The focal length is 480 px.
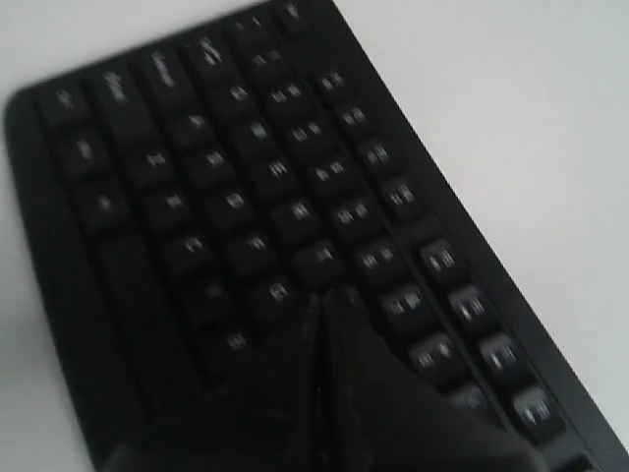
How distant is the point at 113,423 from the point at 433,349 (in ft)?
0.332

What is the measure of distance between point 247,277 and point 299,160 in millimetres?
47

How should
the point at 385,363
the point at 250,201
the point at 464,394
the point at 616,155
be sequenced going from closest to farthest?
the point at 385,363 < the point at 464,394 < the point at 250,201 < the point at 616,155

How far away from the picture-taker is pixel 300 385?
0.073m

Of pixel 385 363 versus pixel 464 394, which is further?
pixel 464 394

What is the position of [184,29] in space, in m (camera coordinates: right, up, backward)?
(-0.058, 0.083, -0.218)

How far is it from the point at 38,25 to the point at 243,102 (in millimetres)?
107

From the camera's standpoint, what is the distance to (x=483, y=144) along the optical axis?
0.208 meters

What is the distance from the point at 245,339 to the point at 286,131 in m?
0.076

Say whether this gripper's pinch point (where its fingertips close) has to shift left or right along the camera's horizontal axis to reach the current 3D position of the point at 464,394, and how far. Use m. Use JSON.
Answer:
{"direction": "right", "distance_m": 0.045}

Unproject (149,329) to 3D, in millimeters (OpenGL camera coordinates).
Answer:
(-52, -36, -155)

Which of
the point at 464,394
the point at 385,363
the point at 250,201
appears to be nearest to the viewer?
the point at 385,363

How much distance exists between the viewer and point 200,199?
0.171 m

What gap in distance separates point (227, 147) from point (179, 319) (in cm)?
6.4

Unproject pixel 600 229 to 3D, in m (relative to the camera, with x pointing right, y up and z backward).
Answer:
(0.117, -0.006, -0.198)

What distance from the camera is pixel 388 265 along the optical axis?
0.164m

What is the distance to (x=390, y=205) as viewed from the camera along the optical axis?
17.1 centimetres

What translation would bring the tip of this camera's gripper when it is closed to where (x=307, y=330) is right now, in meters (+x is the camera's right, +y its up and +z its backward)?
(-0.003, 0.012, 0.027)

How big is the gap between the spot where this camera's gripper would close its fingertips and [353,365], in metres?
0.041

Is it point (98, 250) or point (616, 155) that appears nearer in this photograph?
point (98, 250)

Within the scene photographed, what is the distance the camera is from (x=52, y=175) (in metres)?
0.175

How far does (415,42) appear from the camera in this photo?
0.731ft

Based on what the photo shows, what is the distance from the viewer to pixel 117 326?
157 mm

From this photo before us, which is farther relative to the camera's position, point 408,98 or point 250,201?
point 408,98

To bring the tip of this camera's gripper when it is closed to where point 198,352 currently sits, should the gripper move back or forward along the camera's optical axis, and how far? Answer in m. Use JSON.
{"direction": "forward", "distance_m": 0.034}

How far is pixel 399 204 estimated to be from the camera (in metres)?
0.172

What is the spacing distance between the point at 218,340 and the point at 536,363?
10.2cm
